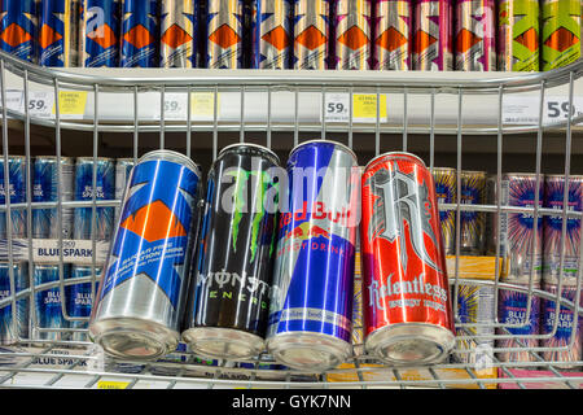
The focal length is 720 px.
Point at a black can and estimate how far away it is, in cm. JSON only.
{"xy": [235, 256], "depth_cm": 54.5}
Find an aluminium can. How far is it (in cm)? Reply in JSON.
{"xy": [316, 257], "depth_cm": 54.1}
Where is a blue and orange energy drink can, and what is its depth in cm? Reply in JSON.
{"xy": [149, 260], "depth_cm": 54.6}
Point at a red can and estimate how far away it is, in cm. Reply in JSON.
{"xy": [404, 265], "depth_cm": 53.9}
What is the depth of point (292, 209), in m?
0.566
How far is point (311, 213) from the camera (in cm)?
55.7
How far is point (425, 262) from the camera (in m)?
0.543
